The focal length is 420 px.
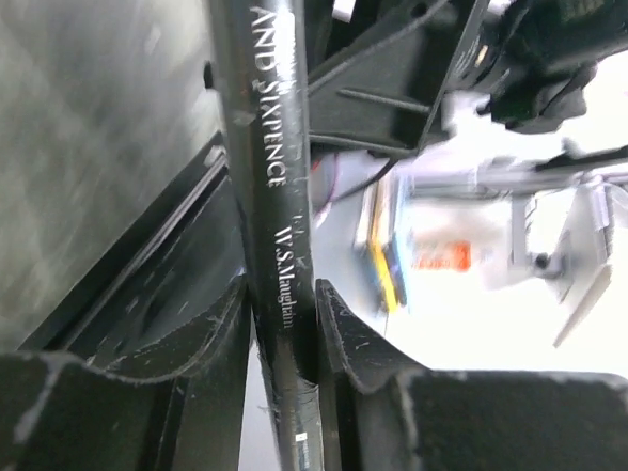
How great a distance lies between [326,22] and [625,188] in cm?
61.7

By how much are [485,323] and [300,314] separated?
36.39 inches

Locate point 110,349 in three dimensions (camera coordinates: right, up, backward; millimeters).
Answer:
(-98, -55, -197)

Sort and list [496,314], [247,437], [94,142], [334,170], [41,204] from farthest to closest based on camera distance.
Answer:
[496,314]
[334,170]
[247,437]
[94,142]
[41,204]

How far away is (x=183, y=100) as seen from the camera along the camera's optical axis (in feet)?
0.870

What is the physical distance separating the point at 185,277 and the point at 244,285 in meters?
0.139

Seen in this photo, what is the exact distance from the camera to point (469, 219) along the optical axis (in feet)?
2.844

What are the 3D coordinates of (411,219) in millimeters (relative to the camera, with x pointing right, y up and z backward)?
(201, 33, -866)

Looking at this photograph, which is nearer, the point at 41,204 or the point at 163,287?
the point at 41,204

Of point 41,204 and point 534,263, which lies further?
point 534,263

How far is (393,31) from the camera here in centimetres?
17.8

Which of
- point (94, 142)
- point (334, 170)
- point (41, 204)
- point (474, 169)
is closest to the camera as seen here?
point (41, 204)

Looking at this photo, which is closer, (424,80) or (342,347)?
(342,347)

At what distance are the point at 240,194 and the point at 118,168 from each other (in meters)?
0.138

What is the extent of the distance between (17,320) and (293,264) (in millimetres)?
123

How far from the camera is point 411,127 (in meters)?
0.212

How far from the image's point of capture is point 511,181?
73.3 cm

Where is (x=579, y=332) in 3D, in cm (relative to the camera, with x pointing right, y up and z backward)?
(50.2, -18.4, -79.5)

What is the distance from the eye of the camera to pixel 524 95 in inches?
11.32

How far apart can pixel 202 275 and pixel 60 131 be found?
0.402 feet

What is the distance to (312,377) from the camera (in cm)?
12.6

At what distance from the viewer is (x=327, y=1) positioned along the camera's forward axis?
0.243 metres

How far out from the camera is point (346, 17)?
0.810 ft
